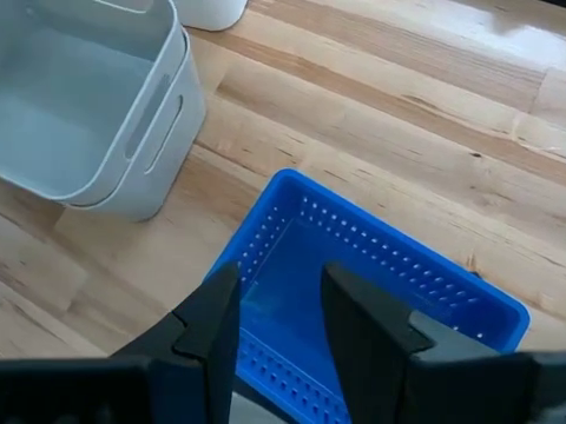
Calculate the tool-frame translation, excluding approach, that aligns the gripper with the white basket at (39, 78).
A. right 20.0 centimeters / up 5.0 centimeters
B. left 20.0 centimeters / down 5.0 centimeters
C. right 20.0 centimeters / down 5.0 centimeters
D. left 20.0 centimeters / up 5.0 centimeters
D.
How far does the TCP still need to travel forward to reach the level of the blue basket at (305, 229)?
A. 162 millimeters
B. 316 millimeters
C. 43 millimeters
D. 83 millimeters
A.
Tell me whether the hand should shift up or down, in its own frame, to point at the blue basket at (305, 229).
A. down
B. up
A.
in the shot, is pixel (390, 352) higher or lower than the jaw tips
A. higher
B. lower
B.
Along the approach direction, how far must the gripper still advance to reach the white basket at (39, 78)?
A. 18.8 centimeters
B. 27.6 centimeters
B.
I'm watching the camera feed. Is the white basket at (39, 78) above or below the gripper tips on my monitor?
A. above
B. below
A.
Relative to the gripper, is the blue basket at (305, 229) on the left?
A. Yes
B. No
B.
